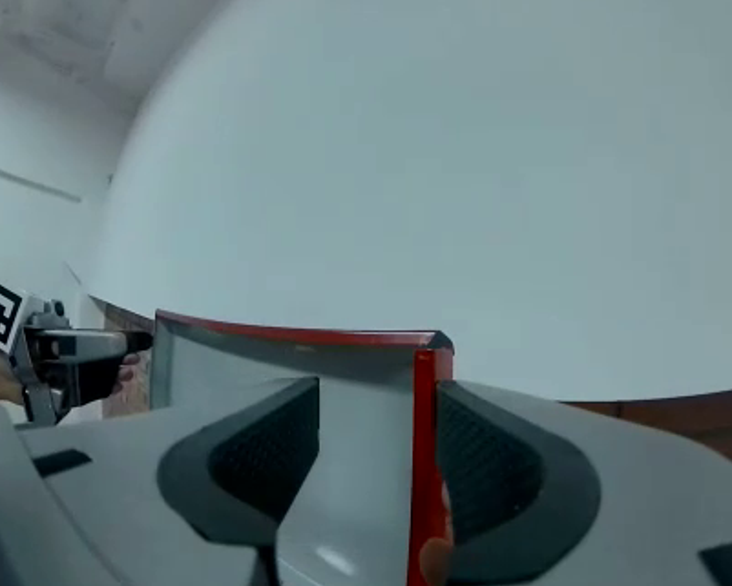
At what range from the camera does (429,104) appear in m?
0.202

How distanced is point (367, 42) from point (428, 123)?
178 mm

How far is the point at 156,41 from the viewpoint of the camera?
1.161 meters

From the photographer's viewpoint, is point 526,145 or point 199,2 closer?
point 526,145

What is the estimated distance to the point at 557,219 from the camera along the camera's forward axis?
147 millimetres

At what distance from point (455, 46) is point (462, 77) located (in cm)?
4.7

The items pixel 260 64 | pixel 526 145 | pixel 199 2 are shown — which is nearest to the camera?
pixel 526 145

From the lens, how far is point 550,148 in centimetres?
14.8

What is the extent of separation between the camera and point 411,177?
208mm

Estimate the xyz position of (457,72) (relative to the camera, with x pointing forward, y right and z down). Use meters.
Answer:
(0.187, 0.081, -0.194)

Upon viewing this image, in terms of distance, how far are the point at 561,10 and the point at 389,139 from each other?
0.686 ft

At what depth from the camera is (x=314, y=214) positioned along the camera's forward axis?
0.874 feet

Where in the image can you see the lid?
(356, 424)

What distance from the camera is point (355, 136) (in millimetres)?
248

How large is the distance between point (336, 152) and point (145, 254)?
653 millimetres

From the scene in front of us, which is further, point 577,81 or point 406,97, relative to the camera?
point 406,97

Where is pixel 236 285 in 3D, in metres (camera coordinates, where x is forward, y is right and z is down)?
(0.334, -0.162, -0.005)

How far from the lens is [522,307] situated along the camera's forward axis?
0.158 meters
